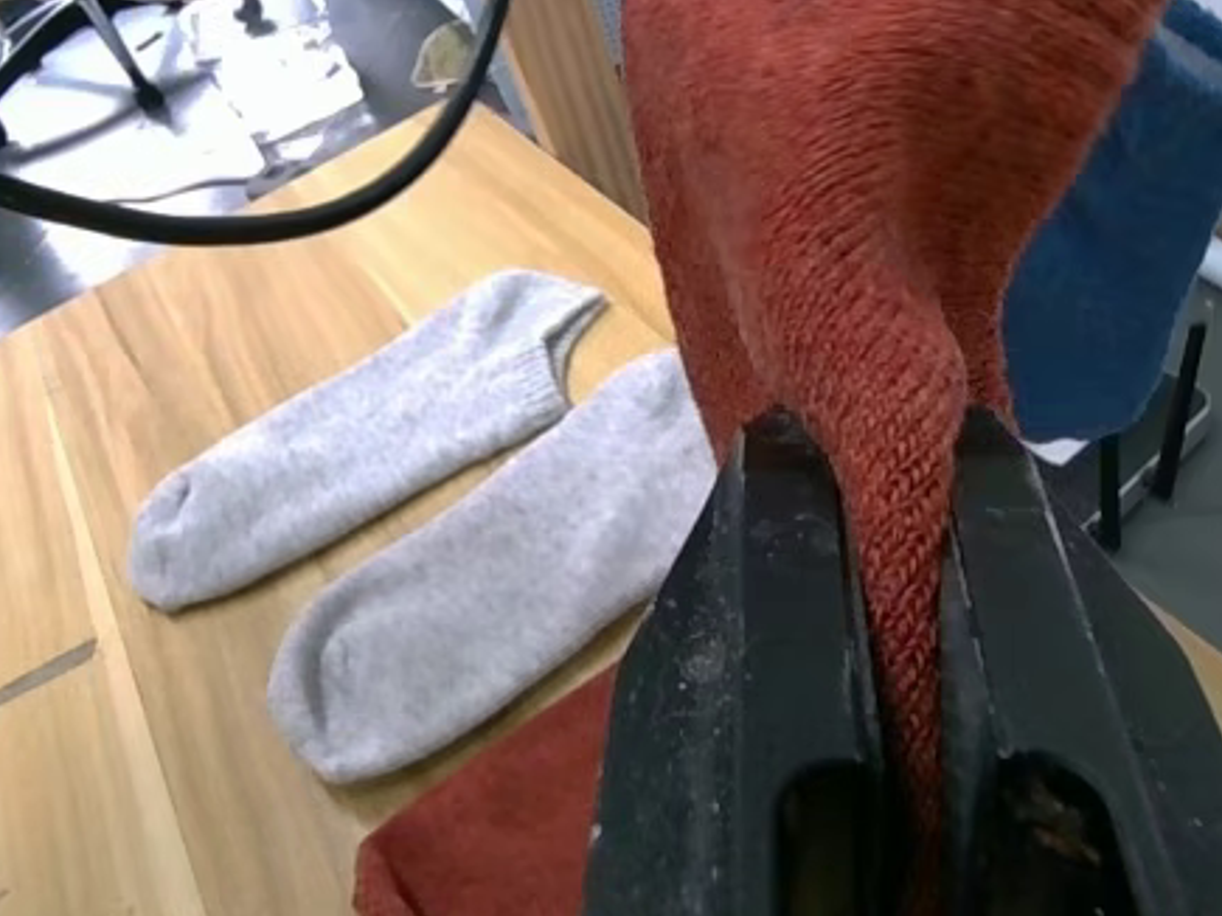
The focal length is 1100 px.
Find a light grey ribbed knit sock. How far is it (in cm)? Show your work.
Pixel: (464, 386)
Opposite edges: (133, 586), (601, 301)
Size in pixels = sqrt((601 - 133)^2 + (586 - 301)^2) = 548 px
Physical size ≈ 19.9 cm
Distance = focal length * physical size / size in pixels = 1100 * 19.9 / 548 = 39.9 cm
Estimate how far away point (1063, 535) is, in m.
0.07
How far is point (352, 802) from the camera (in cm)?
31.7
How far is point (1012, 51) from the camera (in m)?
0.09
